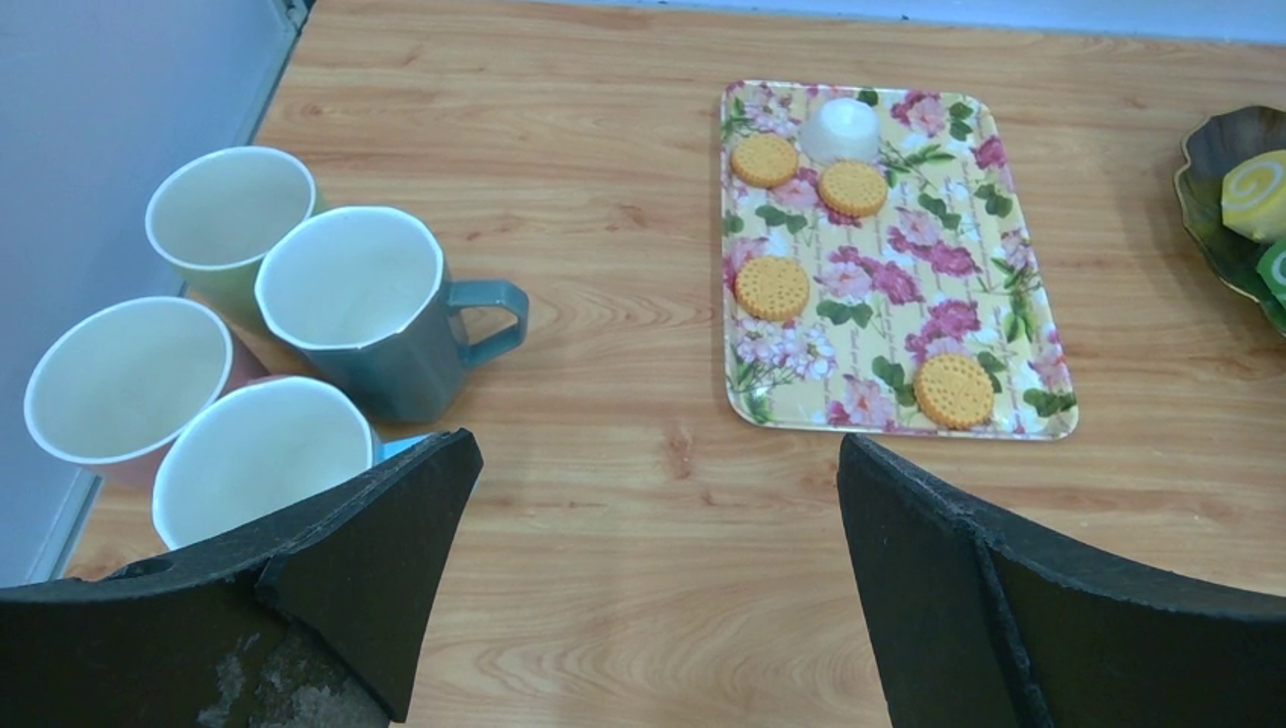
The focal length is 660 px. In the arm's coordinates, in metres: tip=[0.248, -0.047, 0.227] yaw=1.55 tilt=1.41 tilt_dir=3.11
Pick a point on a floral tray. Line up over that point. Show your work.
Floral tray: at (922, 269)
Spot straight below the gripper: (640, 614)
Error right in the picture ~ 0.191 m
Error up in the picture ~ 0.225 m
Picture right, in the arm's axes = (cos(yaw), sin(yaw)) = (cos(1.55), sin(1.55)) = (0.021, 1.000)
Picture up, in the arm's axes = (-sin(yaw), cos(yaw)) = (-1.000, 0.021)
Move = error right * picture right + error up * picture up = 0.191 * (0.021, 1.000) + 0.225 * (-1.000, 0.021) = (-0.221, 0.196) m
Target = tip + move = (0.248, -0.047) + (-0.221, 0.196) = (0.027, 0.149) m
Length of the move = sqrt((-0.221)**2 + 0.196**2) = 0.295 m
Lined up already (within 0.02 m)? 0.295 >= 0.02, so no
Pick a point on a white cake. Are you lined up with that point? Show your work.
White cake: at (842, 129)
Spot straight below the gripper: (640, 614)
Error right in the picture ~ 0.142 m
Error up in the picture ~ 0.328 m
Picture right, in the arm's axes = (cos(yaw), sin(yaw)) = (cos(1.55), sin(1.55)) = (0.021, 1.000)
Picture up, in the arm's axes = (-sin(yaw), cos(yaw)) = (-1.000, 0.021)
Move = error right * picture right + error up * picture up = 0.142 * (0.021, 1.000) + 0.328 * (-1.000, 0.021) = (-0.325, 0.149) m
Target = tip + move = (0.248, -0.047) + (-0.325, 0.149) = (-0.077, 0.102) m
Length of the move = sqrt((-0.325)**2 + 0.149**2) = 0.358 m
Lined up (within 0.02 m)? 0.358 >= 0.02, so no
